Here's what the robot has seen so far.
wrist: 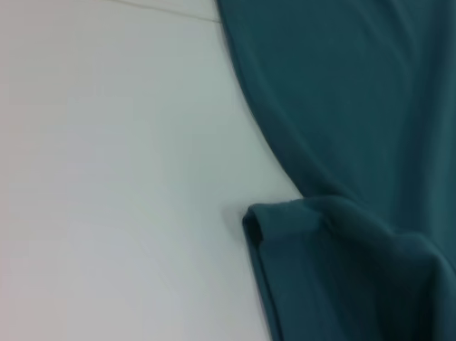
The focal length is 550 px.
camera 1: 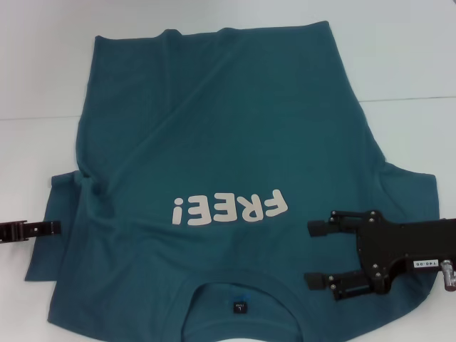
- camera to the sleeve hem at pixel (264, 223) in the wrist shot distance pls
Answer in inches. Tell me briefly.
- Roughly 10.1 inches.
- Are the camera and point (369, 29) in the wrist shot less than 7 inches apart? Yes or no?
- no
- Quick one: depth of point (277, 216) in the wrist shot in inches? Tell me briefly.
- Looks like 10.3 inches.
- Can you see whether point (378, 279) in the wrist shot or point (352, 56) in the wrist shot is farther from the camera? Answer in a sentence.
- Point (352, 56) in the wrist shot is farther.
